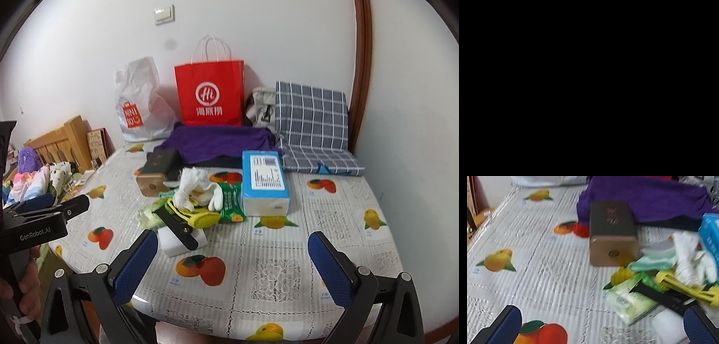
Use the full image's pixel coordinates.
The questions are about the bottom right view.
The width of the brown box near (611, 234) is 76 millimeters.
